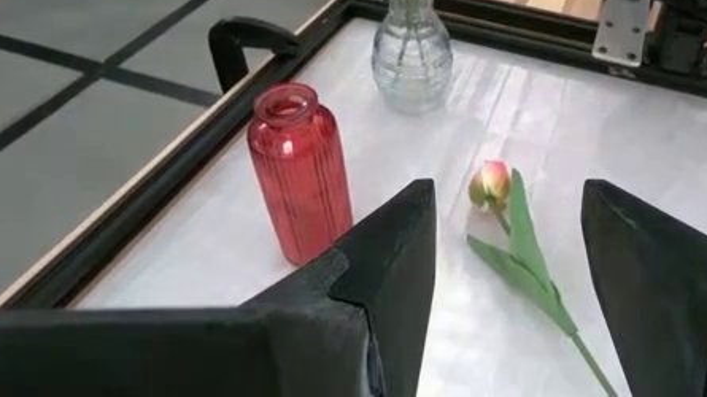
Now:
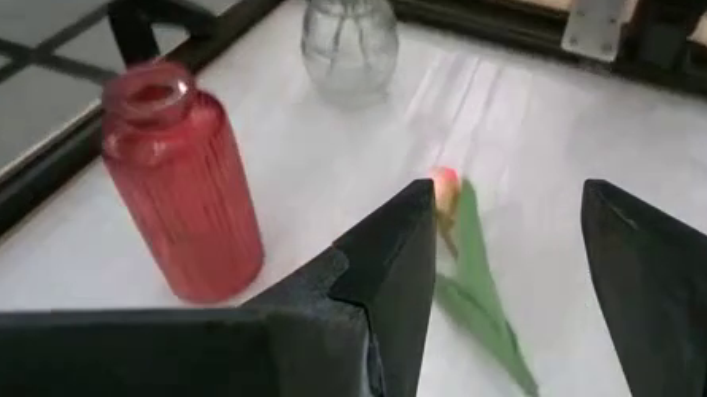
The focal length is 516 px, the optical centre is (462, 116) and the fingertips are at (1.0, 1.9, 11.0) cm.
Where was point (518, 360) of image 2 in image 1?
[562, 311]
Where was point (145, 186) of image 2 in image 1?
[278, 175]
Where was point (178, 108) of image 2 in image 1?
[304, 117]
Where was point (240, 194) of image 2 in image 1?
[342, 183]
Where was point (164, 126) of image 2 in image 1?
[293, 130]
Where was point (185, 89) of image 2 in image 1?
[309, 104]
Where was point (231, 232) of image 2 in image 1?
[332, 212]
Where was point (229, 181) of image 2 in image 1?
[335, 173]
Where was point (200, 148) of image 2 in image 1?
[317, 147]
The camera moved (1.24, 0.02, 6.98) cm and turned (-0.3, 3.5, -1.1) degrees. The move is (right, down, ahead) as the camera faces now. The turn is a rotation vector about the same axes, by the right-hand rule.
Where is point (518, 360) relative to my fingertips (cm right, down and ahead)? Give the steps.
Match in image 1: (562, 311)
Lens distortion: small
Corrected for the turn = (562, 311) rotated by (0.3, -3.5, 1.1) degrees = (526, 308)
Shift in y = 308 - 360 = -52 px
Pixels from centre = 308 - 116 = 192 px
Depth = (focal length × move down - pixels from centre × move ahead) / shift = (516 × 0.02 - 192 × 6.98) / (-52) = (10.32 - 1340.16) / (-52) = -1329.84 / (-52) = 25.6 cm
Right of the camera = (x - centre x) × depth / focal length = (518 - 462) × 25.6 / 516 = 2.8 cm
Down from the camera = (y - centre y) × depth / focal length = (360 - 116) × 25.6 / 516 = 12.1 cm
Offset = (right, down, depth) - fingertips = (2.8, 12.1, 25.6) - (1.0, 1.9, 11.0) = (1.8, 10.2, 14.6) cm
Between the fingers? no
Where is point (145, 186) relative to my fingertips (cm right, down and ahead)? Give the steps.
Match in image 1: (278, 175)
Lens distortion: small
Corrected for the turn = (278, 175) rotated by (0.3, -3.5, 1.1) degrees = (241, 170)
Shift in x = 241 - 145 = 96 px
Pixels from centre = 241 - 462 = -221 px
Depth = (focal length × move right - pixels from centre × move ahead) / shift = (516 × 1.24 - (-221) × 6.98) / 96 = (639.84 - (-1542.58)) / 96 = 2182.42 / 96 = 22.7 cm
Right of the camera ≈ -14.1 cm
Down from the camera ≈ 3.1 cm
Offset = (right, down, depth) - fingertips = (-14.1, 3.1, 22.7) - (1.0, 1.9, 11.0) = (-15.1, 1.2, 11.7) cm
Between the fingers? no
